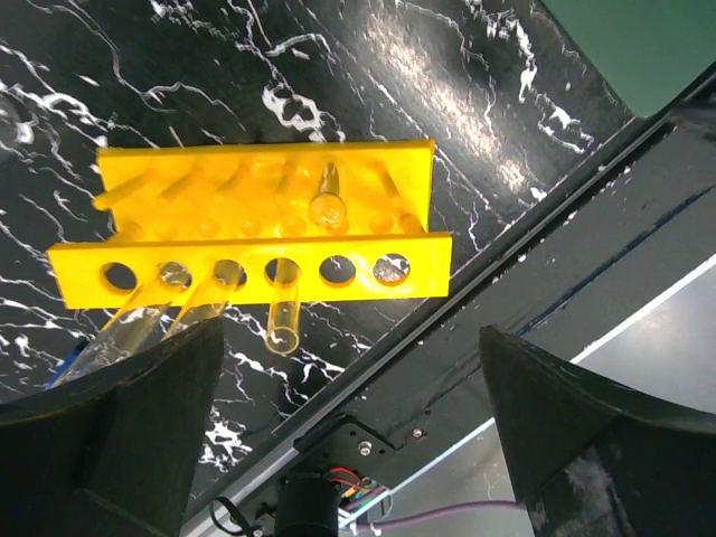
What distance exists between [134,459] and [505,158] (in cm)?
30.4

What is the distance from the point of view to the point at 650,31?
0.285 m

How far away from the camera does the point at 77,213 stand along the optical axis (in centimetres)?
32.4

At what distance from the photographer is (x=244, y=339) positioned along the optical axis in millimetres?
382

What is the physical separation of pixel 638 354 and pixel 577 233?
0.150 metres

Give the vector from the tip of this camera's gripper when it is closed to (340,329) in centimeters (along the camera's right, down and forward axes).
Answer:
(-1.5, 3.0, 23.3)

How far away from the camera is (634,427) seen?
0.224 ft

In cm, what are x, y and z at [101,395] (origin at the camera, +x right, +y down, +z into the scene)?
(-4.7, 2.2, 7.8)

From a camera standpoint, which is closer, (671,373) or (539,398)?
(539,398)

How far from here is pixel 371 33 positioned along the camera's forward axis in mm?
280

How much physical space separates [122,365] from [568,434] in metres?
0.098

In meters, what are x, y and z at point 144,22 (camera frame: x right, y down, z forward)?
(-0.135, -0.157, 0.272)

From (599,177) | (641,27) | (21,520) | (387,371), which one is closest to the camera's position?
(21,520)

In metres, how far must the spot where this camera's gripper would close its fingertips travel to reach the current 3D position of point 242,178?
0.186

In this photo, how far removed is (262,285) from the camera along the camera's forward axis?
0.257 m

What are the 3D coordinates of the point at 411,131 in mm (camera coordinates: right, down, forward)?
(37, -100, 309)

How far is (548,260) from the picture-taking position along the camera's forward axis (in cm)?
35.9

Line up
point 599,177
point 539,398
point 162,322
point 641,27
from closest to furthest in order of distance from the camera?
point 539,398 → point 641,27 → point 599,177 → point 162,322

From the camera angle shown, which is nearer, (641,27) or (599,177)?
(641,27)

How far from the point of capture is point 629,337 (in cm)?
39.6

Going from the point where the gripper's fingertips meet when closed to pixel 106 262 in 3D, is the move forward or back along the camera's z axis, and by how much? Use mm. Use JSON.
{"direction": "forward", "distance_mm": 95}

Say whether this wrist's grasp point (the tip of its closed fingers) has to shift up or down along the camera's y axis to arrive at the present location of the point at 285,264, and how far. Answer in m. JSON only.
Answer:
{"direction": "up", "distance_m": 0.024}

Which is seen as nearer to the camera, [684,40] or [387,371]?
[684,40]

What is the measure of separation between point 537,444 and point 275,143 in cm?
26.4

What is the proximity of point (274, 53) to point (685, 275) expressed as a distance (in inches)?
14.73

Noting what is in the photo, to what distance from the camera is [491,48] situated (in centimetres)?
28.7

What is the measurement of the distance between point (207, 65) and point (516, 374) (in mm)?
274
